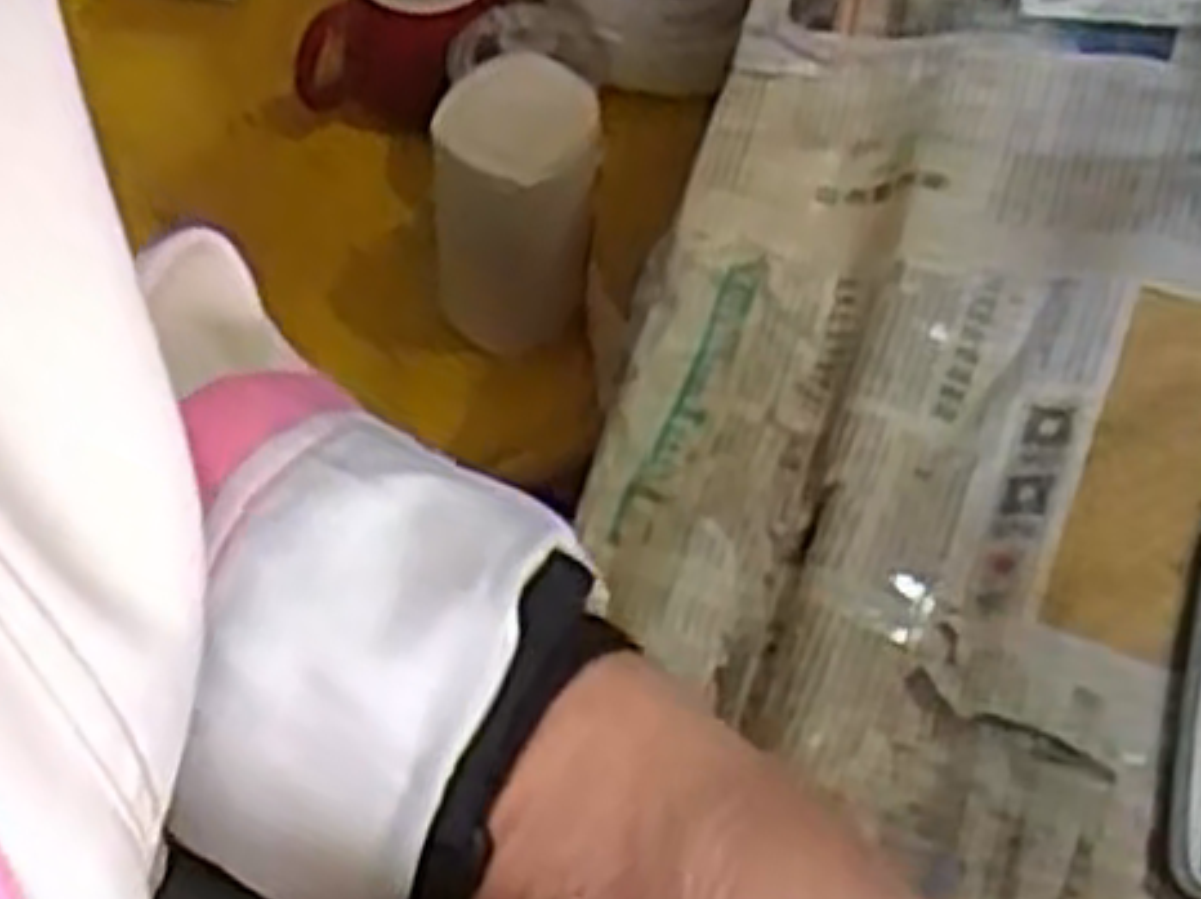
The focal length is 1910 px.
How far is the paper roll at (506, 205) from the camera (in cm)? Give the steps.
Edge pixels: (517, 50), (515, 359)
Physical size ~ 15.9 cm
Size in pixels = sqrt((517 - 515)**2 + (359 - 50)**2) = 309 px
Distance = focal length * physical size / size in pixels = 1910 * 15.9 / 309 = 98.3 cm
